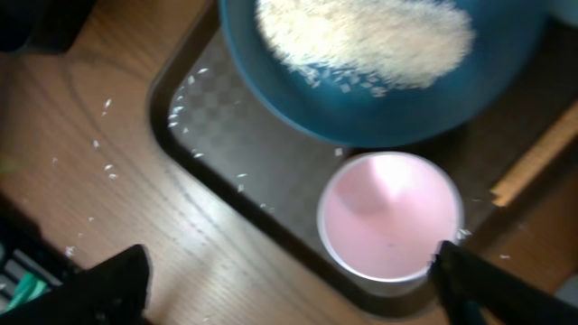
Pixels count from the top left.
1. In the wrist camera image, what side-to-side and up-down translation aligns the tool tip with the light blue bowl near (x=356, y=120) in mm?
Right by 54 millimetres and up by 5 millimetres.
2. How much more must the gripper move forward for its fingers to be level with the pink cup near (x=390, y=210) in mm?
125 millimetres.
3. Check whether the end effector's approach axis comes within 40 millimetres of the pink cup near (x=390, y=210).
No.
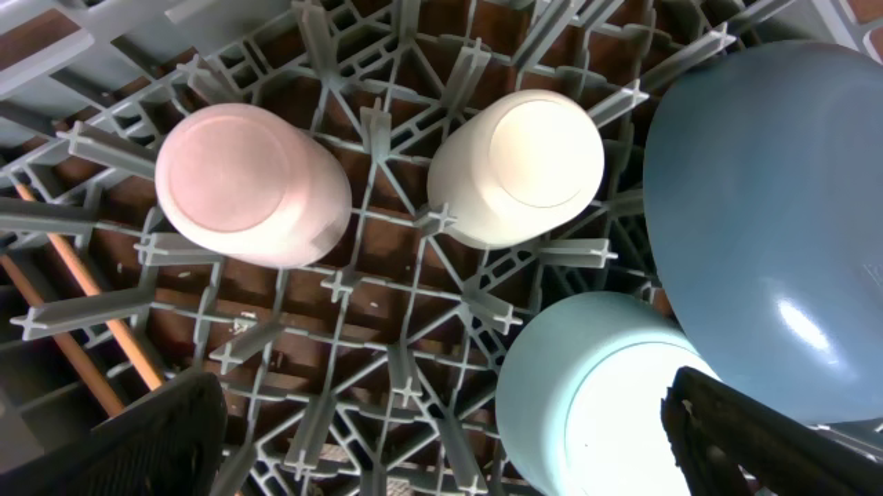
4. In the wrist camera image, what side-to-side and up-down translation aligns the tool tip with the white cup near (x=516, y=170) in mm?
Right by 31 millimetres and up by 25 millimetres.
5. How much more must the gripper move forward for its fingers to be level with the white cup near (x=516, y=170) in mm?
101 millimetres.
